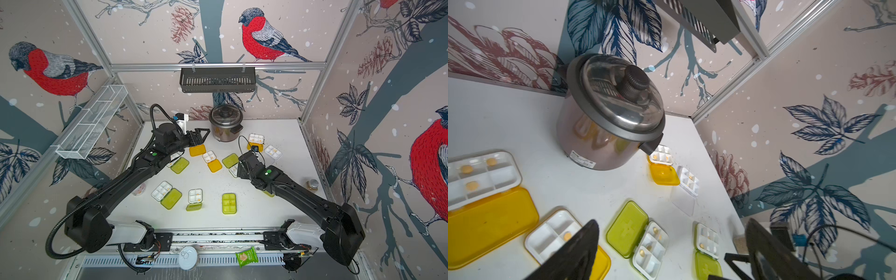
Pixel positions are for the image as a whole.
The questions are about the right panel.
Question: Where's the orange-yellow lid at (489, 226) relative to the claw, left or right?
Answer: left

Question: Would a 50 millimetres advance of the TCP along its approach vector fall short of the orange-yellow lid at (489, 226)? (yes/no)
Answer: yes

